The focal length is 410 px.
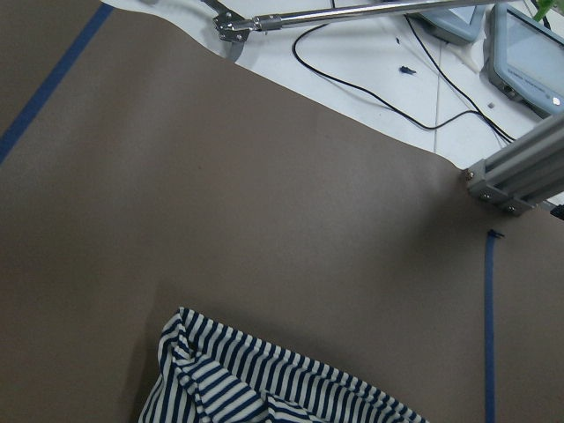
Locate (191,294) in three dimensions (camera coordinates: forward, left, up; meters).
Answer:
(0.272, 0.060, -0.054)

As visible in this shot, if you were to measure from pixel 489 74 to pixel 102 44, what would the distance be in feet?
2.043

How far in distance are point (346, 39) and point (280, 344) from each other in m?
0.485

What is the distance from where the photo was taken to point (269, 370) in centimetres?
26.5

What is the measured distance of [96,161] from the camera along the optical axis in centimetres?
28.5

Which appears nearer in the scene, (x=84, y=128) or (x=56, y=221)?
(x=56, y=221)

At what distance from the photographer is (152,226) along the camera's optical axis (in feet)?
0.923

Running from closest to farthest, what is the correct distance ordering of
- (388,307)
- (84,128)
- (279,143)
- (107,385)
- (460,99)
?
(107,385)
(84,128)
(388,307)
(279,143)
(460,99)

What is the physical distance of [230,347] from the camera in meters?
0.260

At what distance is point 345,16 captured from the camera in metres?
0.558

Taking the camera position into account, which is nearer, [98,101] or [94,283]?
[94,283]

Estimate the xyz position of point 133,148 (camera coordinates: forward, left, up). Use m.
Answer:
(0.299, 0.108, 0.048)

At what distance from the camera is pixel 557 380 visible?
35.7 centimetres

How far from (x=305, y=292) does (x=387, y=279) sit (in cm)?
7.5

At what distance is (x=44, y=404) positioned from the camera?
0.726 feet

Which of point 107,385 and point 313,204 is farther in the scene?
point 313,204

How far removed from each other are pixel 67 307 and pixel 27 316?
0.068 feet

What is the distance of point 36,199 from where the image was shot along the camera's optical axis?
26.1 cm

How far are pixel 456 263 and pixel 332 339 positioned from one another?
148mm

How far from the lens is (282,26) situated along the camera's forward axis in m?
0.522

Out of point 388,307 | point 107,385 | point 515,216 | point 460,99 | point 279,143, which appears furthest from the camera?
point 460,99

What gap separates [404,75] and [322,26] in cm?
14.4

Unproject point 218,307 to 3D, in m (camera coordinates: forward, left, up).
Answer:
(0.275, 0.043, -0.063)
